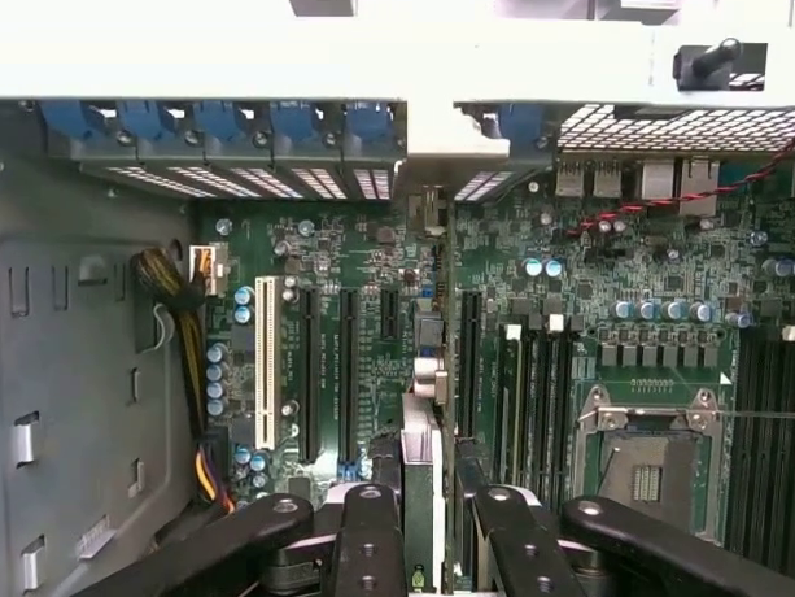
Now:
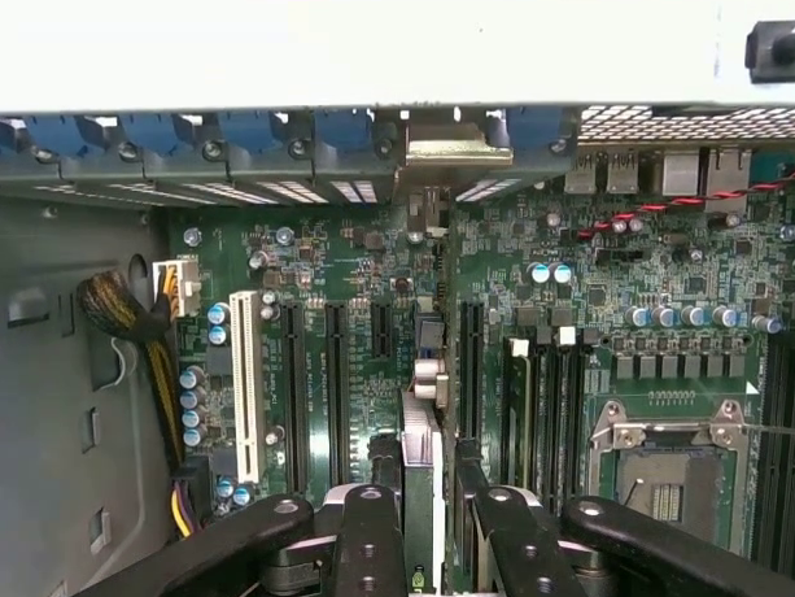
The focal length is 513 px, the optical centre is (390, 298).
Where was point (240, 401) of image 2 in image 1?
[261, 375]
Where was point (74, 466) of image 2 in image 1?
[119, 415]
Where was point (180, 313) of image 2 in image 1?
[212, 291]
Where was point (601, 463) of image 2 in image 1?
[586, 444]
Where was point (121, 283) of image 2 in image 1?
[168, 257]
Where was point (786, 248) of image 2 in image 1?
[756, 252]
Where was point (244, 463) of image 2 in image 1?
[261, 432]
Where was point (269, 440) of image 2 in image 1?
[285, 411]
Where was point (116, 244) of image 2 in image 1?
[159, 228]
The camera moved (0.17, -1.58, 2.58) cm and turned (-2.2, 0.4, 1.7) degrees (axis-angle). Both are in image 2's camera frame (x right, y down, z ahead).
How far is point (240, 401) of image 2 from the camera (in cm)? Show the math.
Same point in image 1: (261, 375)
Lens distortion: small
With the camera's turn undone = (261, 375) rotated by (2.2, -0.4, -1.7) degrees = (260, 359)
Shift in y = 359 - 401 = -42 px
Pixels from centre = 359 - 298 = 61 px
Depth = (focal length · move down - pixels from centre · move ahead) / shift = (513 · (-1.58) - 61 · 2.58) / (-42) = (-810.54 - 157.38) / (-42) = -967.92 / (-42) = 23.0 cm
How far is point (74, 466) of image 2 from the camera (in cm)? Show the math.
Same point in image 1: (119, 415)
Lens distortion: small
With the camera's turn undone = (119, 415) rotated by (2.2, -0.4, -1.7) degrees = (120, 403)
Shift in y = 403 - 466 = -63 px
Pixels from centre = 403 - 298 = 105 px
Depth = (focal length · move down - pixels from centre · move ahead) / shift = (513 · (-1.58) - 105 · 2.58) / (-63) = (-810.54 - 270.9) / (-63) = -1081.44 / (-63) = 17.2 cm
